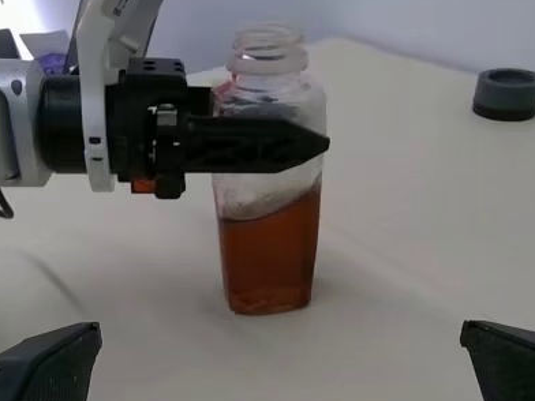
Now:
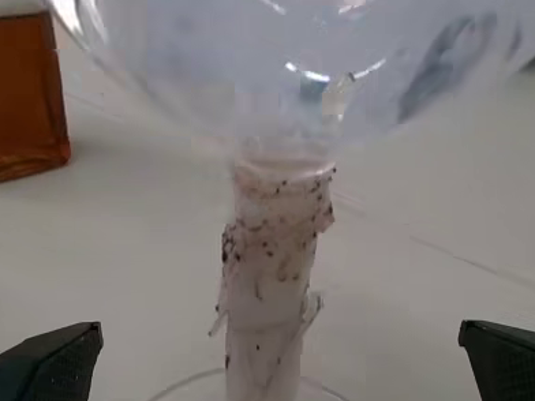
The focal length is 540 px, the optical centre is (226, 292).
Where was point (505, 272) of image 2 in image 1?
out of view
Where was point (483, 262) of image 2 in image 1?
out of view
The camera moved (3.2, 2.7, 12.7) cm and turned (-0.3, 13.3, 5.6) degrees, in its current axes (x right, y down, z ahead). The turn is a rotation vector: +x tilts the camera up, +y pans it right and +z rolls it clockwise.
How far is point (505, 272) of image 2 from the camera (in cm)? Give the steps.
Same point in image 1: out of view, so can't triangulate
Estimated depth ≈ 19.7 cm
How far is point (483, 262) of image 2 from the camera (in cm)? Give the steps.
Same point in image 1: out of view, so can't triangulate
Estimated depth ≈ 20.2 cm
